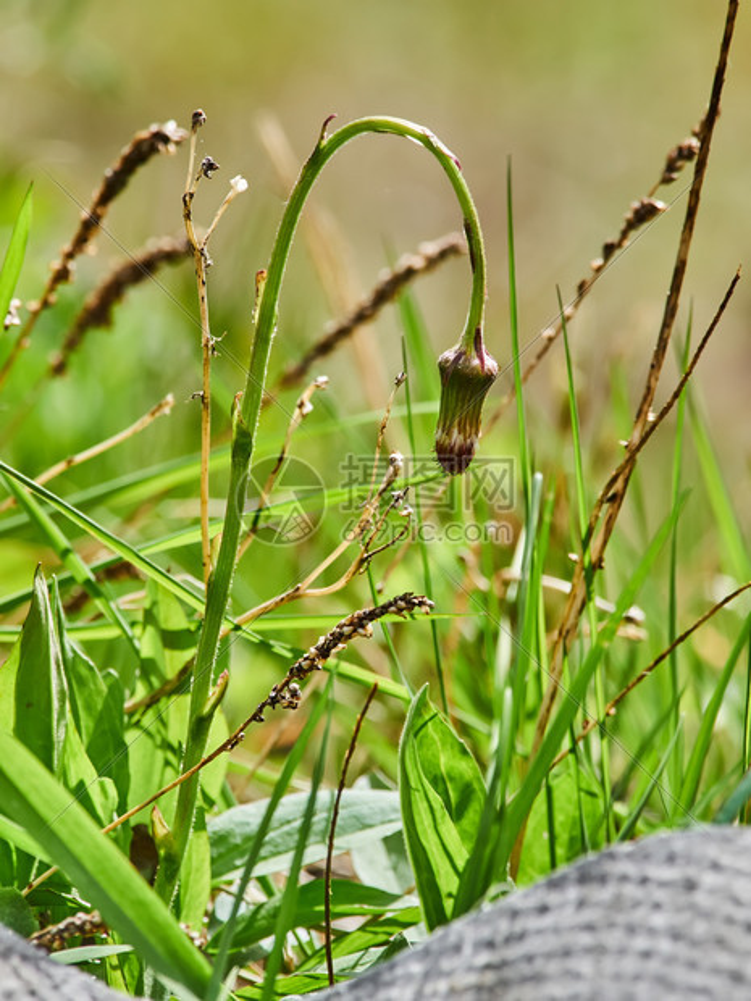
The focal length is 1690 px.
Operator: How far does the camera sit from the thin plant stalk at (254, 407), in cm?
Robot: It's roughly 22.3 centimeters from the lens.
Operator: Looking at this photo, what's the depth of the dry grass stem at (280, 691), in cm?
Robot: Maybe 21.8 centimeters.
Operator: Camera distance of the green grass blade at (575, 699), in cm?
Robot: It's about 21.9 centimeters away.
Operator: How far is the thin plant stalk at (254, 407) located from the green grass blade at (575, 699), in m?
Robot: ~0.057 meters
